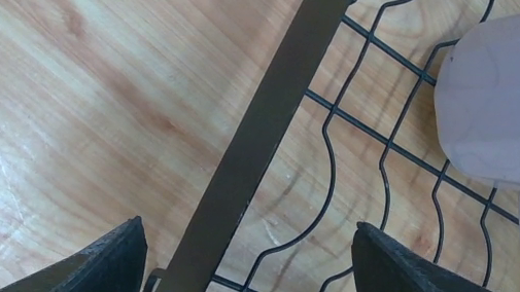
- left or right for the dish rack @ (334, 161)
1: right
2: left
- 1
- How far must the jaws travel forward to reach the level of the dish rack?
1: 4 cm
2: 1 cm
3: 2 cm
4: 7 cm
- 4
